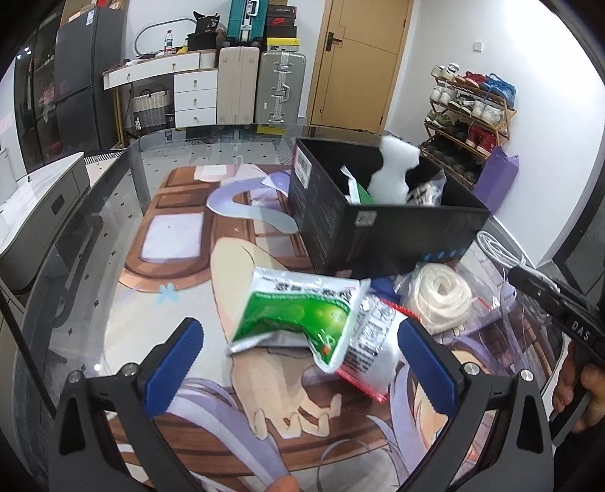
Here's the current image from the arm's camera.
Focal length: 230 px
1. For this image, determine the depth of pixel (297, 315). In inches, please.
4.3 inches
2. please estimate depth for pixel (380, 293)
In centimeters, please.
16.0 centimeters
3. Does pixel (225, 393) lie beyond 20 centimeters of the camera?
No
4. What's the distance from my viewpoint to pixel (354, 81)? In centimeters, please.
168.5 centimeters
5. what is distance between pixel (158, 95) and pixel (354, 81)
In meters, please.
1.665 meters
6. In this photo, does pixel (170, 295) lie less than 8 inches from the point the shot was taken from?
Yes
